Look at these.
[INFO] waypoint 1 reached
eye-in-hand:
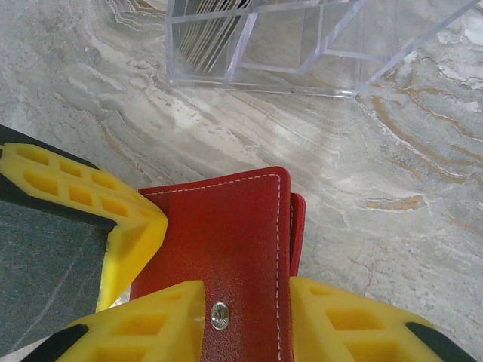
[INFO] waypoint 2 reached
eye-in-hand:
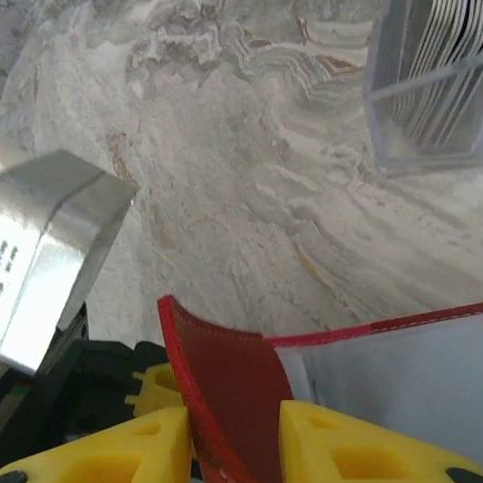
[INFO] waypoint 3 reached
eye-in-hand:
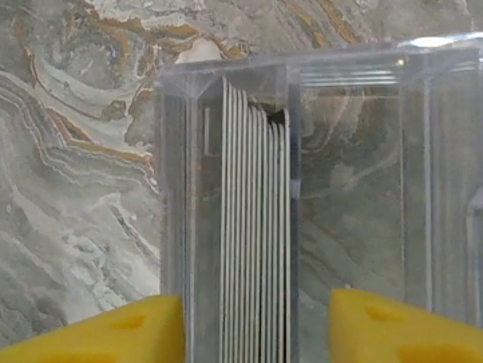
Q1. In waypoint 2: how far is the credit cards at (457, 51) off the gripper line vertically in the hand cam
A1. 73 millimeters up

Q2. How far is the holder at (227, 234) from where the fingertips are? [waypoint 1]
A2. About 27 millimeters

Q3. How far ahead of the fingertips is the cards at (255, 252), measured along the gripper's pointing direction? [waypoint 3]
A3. About 27 millimeters

